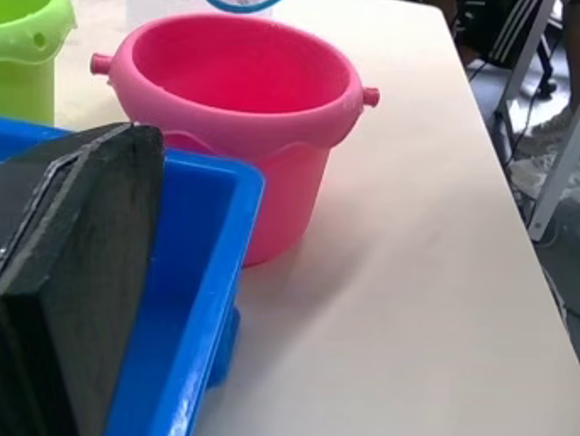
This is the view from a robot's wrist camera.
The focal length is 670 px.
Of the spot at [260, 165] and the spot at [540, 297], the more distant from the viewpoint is the spot at [540, 297].
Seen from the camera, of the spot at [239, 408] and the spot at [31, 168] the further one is the spot at [239, 408].
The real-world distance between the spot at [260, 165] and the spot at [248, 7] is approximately 0.113 m.
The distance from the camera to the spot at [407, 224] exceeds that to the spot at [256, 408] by 0.111 m.
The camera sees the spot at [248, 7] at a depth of 0.339 m.
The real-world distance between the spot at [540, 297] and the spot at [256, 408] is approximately 0.163 m.
